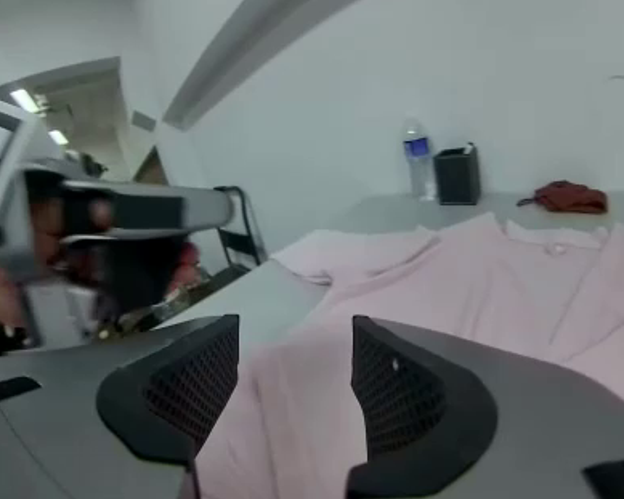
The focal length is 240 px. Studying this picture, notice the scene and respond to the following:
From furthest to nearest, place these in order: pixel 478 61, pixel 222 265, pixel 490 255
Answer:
pixel 222 265, pixel 478 61, pixel 490 255

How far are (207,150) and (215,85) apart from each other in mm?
501

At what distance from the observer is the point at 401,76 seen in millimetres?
506

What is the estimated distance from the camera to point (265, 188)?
3.858 feet

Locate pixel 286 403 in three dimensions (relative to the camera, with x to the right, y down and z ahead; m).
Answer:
(-0.022, 0.150, 0.221)

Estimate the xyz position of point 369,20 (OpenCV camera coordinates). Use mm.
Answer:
(172, -585, 457)

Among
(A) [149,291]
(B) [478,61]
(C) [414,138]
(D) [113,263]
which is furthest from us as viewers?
(C) [414,138]

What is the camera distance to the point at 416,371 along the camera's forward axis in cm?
6.6

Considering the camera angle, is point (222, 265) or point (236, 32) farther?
point (222, 265)

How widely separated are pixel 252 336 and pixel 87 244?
0.871 feet

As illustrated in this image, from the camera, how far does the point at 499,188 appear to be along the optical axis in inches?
19.80

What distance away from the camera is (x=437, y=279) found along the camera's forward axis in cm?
31.7

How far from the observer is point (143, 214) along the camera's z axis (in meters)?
0.111

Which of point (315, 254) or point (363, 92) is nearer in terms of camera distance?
point (315, 254)

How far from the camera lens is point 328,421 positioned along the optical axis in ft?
0.652

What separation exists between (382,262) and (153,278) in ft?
1.111

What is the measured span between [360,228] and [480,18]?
553mm

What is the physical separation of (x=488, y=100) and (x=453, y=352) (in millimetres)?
605

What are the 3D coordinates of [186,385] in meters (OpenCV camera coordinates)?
(-0.039, 0.046, 0.070)

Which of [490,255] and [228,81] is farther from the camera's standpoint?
[228,81]

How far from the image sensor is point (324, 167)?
84.9 centimetres

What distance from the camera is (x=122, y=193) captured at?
102mm

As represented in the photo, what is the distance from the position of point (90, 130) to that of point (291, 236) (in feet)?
16.757
